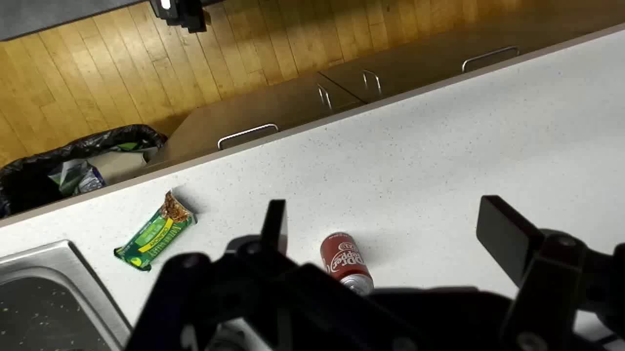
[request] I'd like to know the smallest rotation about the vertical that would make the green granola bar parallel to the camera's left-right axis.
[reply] 45 degrees
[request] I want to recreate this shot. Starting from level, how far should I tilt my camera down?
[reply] 67 degrees
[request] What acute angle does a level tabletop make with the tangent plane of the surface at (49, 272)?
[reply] 7 degrees
